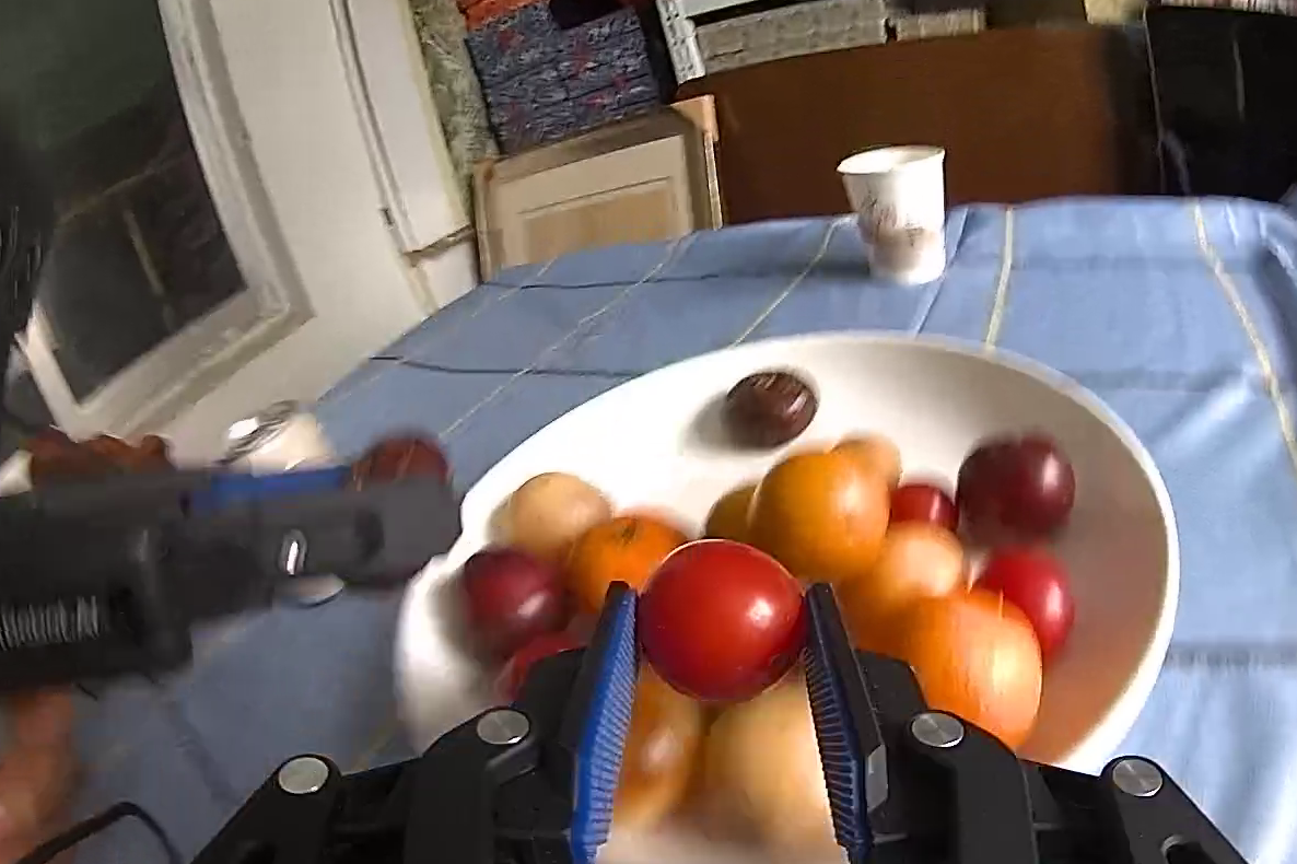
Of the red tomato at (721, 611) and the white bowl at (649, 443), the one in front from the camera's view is the red tomato.
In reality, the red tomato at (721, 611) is 0.029m wide.
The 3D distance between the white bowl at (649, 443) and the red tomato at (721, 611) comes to 0.206m.
